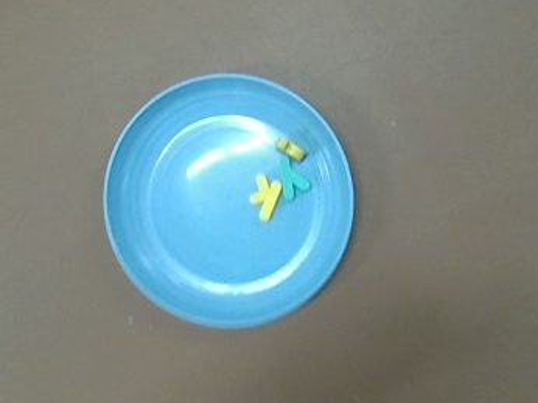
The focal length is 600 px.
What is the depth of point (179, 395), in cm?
51.7
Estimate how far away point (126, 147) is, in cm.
48.4
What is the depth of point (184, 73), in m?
0.49
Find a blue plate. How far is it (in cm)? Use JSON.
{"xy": [190, 238], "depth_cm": 49.7}
